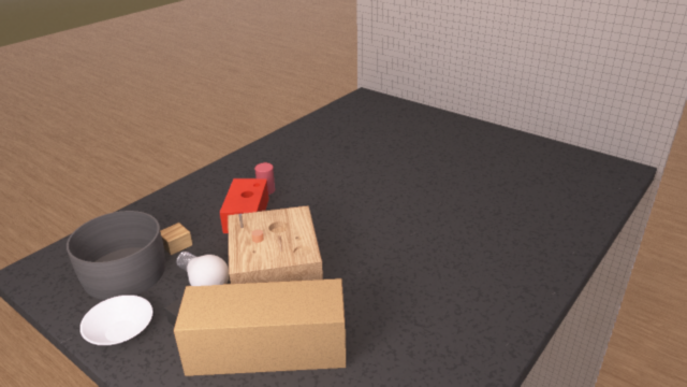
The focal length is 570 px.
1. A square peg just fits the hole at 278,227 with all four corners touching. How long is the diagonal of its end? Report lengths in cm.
3
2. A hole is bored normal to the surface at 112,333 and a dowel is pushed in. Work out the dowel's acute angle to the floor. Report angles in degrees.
88
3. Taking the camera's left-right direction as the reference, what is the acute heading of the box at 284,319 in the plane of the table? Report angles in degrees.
3
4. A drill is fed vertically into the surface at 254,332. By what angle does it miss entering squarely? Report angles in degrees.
90
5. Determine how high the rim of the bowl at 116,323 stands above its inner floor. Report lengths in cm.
2
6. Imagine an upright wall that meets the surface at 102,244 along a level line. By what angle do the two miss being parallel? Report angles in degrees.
5
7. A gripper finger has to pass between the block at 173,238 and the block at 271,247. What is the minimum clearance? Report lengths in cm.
7
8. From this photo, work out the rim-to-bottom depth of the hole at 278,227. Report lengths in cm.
1
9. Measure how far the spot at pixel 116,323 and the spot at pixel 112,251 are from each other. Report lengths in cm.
17
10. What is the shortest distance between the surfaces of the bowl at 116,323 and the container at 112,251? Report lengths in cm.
2
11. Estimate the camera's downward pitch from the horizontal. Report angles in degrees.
32
